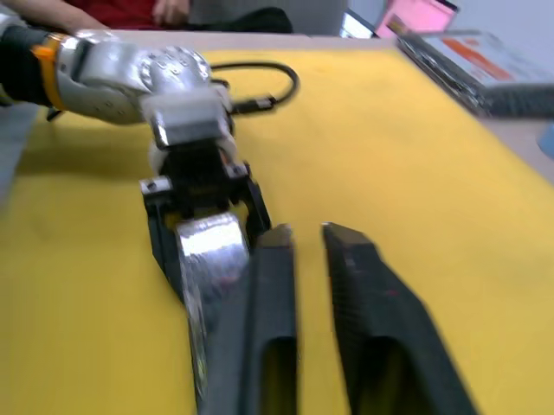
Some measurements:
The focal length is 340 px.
Operator: I'm trying to tell which is farther from the camera, pixel (x=203, y=164) or pixel (x=215, y=263).
Robot: pixel (x=203, y=164)
Operator: I'm trying to tell which is farther from the camera, pixel (x=490, y=45) or pixel (x=40, y=96).
Robot: pixel (x=490, y=45)
Operator: I'm trying to tell which is farther from the camera, pixel (x=489, y=69) or pixel (x=193, y=314).
Robot: pixel (x=489, y=69)
Operator: In this image, is pixel (x=174, y=335) over 10 inches away from the camera? True or false?
Robot: false
